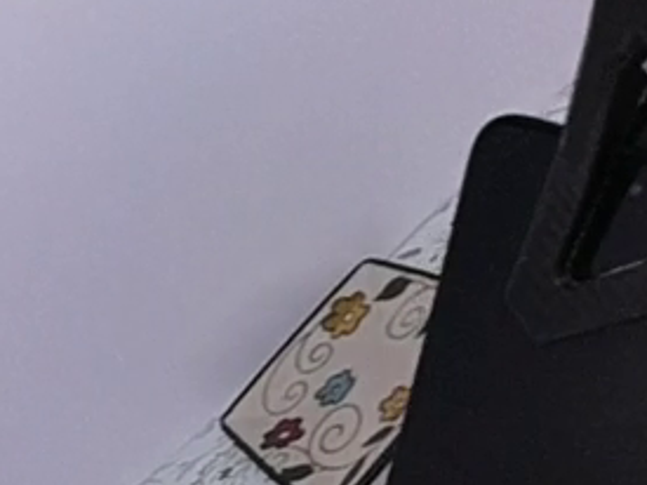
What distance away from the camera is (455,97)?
75.4 cm

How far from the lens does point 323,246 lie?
753 mm

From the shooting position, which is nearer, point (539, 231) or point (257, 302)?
point (539, 231)

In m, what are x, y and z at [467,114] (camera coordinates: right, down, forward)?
(0.139, -0.124, 0.763)

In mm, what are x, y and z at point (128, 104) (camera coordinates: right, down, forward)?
(-166, -115, 659)

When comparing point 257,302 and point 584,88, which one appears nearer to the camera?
point 584,88

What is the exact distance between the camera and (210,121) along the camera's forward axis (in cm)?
68.6

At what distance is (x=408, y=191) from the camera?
0.766 metres

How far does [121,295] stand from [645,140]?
605mm

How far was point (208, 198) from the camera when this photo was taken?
0.705 metres

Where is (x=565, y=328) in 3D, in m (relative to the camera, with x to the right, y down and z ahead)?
(0.050, 0.018, 0.161)

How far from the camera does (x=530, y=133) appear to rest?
173 millimetres

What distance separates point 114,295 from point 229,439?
16.7 cm

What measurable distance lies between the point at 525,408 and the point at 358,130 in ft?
1.879

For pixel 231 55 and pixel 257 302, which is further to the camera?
pixel 257 302

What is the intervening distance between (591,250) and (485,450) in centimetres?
5.7

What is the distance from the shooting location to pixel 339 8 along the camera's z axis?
2.278 feet

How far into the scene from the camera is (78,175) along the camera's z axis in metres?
0.663

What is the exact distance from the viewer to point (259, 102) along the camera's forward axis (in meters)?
0.696

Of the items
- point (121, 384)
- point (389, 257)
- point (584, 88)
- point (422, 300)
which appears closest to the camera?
point (584, 88)

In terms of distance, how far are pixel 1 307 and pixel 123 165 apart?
0.550 feet

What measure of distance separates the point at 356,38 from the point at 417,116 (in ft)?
0.315

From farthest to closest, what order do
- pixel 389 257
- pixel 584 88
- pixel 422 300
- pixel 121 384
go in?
1. pixel 389 257
2. pixel 121 384
3. pixel 422 300
4. pixel 584 88
